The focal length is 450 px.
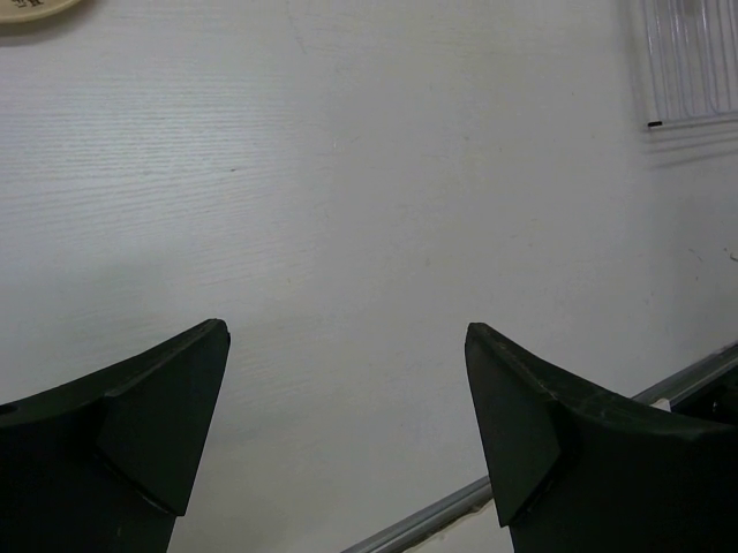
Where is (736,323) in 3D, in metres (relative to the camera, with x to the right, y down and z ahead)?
(0.524, 0.059, 0.624)

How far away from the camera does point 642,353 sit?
1.712 ft

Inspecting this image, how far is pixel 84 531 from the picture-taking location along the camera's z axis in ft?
0.258

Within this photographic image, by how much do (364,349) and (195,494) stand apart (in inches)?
6.04

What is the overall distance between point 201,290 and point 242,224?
0.175 feet

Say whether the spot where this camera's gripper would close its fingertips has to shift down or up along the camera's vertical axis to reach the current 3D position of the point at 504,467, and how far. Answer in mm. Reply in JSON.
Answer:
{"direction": "down", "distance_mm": 28}

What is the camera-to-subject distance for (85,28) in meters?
0.271

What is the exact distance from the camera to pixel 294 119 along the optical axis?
13.03 inches

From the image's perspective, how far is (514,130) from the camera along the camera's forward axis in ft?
1.423

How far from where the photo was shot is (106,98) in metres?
0.275

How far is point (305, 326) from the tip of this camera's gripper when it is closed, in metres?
0.186

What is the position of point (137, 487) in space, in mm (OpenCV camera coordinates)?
(-46, 43, 93)

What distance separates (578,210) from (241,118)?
1.158 ft

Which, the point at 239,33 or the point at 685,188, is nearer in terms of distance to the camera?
the point at 239,33

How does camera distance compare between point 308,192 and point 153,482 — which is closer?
point 153,482

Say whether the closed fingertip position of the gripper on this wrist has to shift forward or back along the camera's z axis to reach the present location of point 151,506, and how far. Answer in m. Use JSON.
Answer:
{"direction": "back", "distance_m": 0.050}

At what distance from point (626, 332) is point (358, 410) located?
0.345 meters

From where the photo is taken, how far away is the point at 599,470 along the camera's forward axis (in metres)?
0.065

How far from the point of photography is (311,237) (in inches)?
13.20

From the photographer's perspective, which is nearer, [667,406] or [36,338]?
[36,338]

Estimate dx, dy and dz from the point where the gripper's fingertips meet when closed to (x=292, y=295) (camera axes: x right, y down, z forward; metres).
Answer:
(-0.044, -0.006, 0.178)

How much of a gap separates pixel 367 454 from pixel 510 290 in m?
0.200

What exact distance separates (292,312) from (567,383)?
0.253 meters

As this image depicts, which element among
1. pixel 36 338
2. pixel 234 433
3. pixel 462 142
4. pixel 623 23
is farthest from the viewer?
pixel 623 23

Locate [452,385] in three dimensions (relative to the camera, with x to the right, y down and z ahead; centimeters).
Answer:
(8.0, 9.1, 39.2)

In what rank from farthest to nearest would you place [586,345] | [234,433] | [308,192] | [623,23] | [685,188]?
[685,188] > [623,23] > [586,345] > [308,192] > [234,433]

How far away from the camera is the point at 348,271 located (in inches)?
13.73
